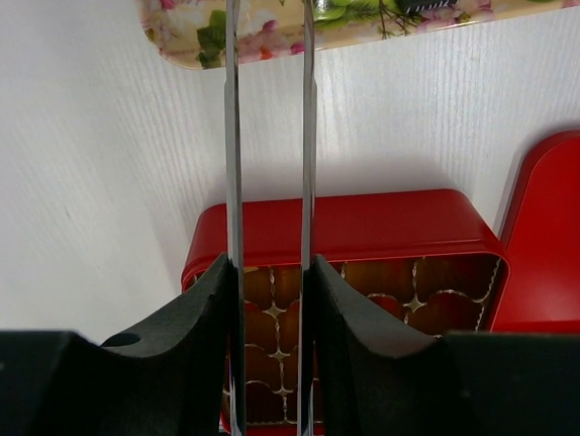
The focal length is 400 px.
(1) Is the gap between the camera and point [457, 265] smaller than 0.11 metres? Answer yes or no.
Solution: no
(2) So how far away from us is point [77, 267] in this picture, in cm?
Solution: 28.5 centimetres
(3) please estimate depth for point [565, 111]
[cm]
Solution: 22.7 centimetres
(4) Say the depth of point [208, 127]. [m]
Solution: 0.228 metres
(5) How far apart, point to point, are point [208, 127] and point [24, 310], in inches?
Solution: 8.8 inches
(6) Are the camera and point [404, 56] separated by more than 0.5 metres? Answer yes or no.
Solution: no
